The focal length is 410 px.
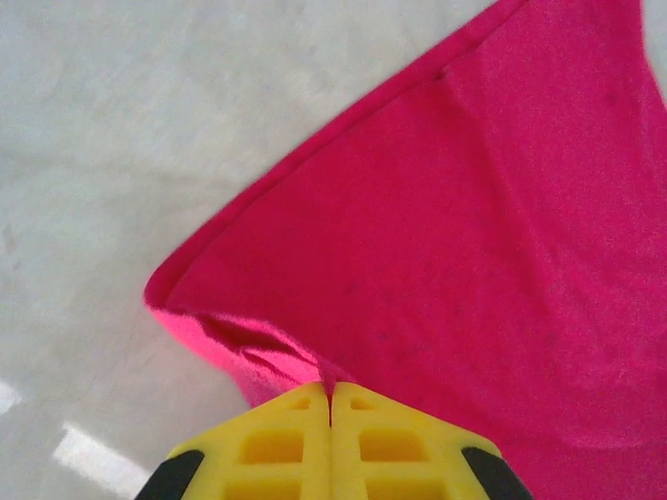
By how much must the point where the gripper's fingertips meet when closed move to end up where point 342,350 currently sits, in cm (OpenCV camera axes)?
(0.7, 1.8, 12.9)

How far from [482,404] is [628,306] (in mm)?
156

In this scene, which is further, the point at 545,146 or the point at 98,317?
the point at 545,146

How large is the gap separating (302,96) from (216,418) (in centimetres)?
16.4

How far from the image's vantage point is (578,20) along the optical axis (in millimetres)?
270

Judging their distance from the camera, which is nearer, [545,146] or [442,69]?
[442,69]

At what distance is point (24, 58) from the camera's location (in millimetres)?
157

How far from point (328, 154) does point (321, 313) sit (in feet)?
0.270

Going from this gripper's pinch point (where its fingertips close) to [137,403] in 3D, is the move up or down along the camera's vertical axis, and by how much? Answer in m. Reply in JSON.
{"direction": "down", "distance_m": 0.034}

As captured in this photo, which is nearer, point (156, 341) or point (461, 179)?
point (156, 341)

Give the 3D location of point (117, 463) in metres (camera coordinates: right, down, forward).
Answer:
(-0.096, 0.096, 0.184)

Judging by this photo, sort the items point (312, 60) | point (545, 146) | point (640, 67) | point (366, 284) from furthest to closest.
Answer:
point (640, 67) → point (545, 146) → point (366, 284) → point (312, 60)

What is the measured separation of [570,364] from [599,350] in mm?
33

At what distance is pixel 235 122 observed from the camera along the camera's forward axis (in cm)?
19.0

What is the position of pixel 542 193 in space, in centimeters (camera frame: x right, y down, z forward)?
(14.3, -3.9, 27.1)

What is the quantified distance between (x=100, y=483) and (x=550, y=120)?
32.6cm

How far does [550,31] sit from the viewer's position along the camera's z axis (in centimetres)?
26.2

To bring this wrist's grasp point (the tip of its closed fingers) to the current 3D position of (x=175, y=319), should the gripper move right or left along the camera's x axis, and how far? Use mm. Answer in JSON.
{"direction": "left", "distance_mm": 68}

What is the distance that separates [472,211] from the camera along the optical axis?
0.249 meters

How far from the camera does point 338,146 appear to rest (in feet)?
0.693

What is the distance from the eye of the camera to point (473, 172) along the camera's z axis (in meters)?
0.247

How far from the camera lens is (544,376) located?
28.4 cm

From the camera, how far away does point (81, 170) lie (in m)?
0.168

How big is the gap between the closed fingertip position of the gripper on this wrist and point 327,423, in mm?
22

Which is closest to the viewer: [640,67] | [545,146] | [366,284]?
[366,284]

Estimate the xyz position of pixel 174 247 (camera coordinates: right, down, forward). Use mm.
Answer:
(-69, -2, 185)

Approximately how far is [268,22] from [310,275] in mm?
124
